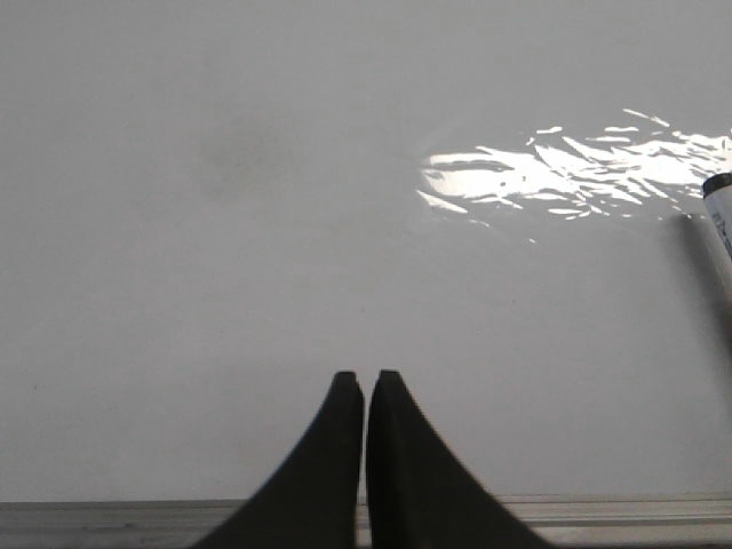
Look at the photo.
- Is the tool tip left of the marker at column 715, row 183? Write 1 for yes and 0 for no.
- 1
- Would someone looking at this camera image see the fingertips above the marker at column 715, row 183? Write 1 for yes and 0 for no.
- 0
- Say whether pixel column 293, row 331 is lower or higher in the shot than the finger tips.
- higher
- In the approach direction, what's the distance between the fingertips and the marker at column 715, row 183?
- 15.5 centimeters
